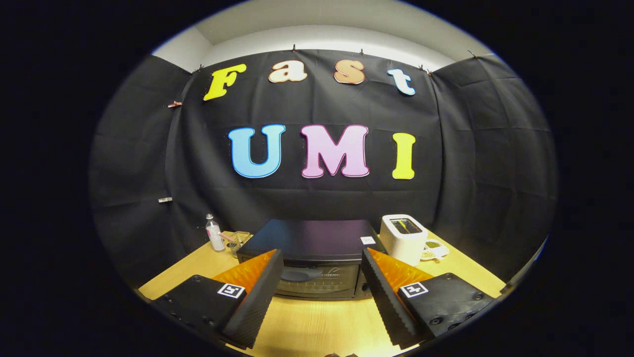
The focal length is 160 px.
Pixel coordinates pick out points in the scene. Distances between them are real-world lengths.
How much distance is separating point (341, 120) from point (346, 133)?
0.093 metres

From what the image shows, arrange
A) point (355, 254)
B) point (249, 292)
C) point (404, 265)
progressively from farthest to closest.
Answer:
1. point (355, 254)
2. point (404, 265)
3. point (249, 292)

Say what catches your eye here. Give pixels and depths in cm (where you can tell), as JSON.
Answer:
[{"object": "oven", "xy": [309, 248], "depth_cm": 31.8}, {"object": "small bottle", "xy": [214, 233], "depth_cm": 50.9}, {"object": "wooden table", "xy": [317, 322]}, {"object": "white toaster", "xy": [403, 238], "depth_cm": 40.2}]

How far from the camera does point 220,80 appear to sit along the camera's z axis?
70.1 centimetres

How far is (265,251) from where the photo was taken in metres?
0.294

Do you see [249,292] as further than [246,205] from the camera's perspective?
No

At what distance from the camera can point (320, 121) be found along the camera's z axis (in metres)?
0.804

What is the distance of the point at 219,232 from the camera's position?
1.753ft

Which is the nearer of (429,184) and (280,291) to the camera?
(280,291)

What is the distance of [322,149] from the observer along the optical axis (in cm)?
81.5

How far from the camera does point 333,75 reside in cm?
78.0

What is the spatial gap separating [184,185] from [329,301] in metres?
0.965

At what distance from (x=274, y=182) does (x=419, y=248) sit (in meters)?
0.724

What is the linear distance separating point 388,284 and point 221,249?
0.685 meters

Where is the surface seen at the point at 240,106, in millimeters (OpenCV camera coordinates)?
(-466, -520, 746)

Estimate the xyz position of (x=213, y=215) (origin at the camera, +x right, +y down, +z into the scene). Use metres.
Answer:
(-0.624, 0.204, 0.772)

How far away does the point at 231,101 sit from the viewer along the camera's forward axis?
734 millimetres

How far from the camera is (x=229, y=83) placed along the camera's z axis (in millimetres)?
717
